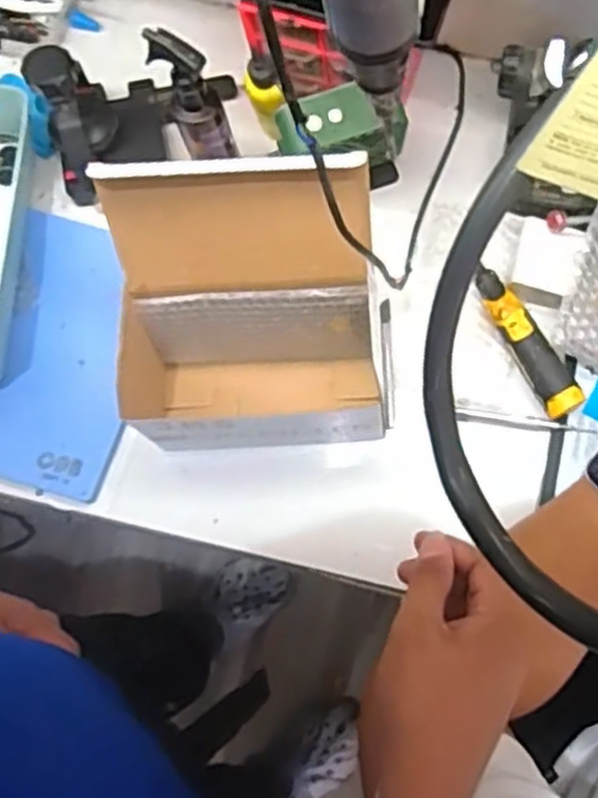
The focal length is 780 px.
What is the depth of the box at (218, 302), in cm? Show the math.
Edges: (122, 302), (387, 304)
Physical size ~ 18.8 cm
Apparent size = sqrt((387 - 122)**2 + (304 - 302)**2) = 265 px
Distance = focal length * physical size / apparent size = 780 * 18.8 / 265 = 55.3 cm
